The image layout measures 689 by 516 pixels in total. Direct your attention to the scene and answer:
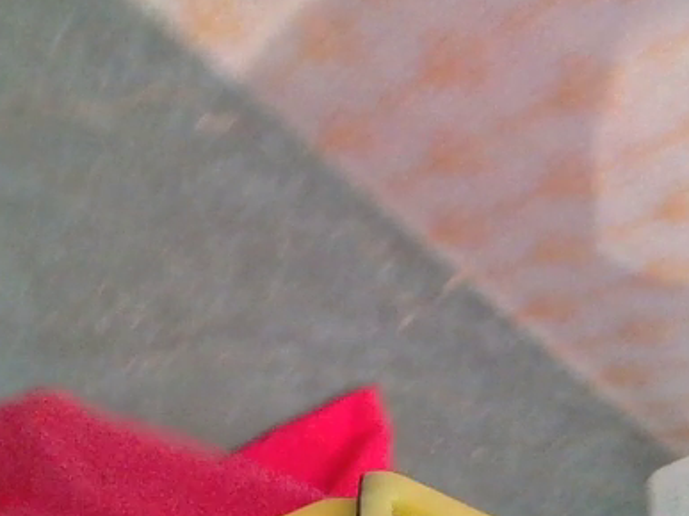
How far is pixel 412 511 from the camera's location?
8.3 centimetres

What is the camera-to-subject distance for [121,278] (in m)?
0.47

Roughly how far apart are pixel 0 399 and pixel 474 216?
15.95 inches

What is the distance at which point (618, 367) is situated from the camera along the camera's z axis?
0.76m

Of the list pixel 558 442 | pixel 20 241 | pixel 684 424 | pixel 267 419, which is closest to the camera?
pixel 20 241

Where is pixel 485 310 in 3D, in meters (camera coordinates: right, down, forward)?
(0.141, 0.053, 0.702)

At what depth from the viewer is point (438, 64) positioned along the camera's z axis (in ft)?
1.67

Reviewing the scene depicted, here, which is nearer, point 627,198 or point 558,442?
point 627,198

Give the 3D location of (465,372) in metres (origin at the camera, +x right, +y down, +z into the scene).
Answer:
(0.114, 0.108, 0.659)

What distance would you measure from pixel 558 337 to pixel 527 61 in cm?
35.6

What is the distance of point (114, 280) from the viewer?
1.533 feet

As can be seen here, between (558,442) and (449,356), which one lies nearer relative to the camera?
(449,356)

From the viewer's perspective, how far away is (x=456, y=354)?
658 millimetres

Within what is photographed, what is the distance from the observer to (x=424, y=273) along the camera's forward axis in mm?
661

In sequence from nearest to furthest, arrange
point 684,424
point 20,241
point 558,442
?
point 20,241 → point 558,442 → point 684,424

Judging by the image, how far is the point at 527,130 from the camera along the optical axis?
21.01 inches

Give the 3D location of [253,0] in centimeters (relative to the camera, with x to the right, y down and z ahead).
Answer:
(-6.6, -18.8, 51.1)

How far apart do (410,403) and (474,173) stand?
204mm

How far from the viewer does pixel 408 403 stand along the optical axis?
1.979ft

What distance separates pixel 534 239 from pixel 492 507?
24.6 cm

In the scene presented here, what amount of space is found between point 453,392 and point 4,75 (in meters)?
0.44

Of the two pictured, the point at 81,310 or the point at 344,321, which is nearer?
the point at 81,310

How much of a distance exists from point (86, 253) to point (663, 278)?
48.4cm
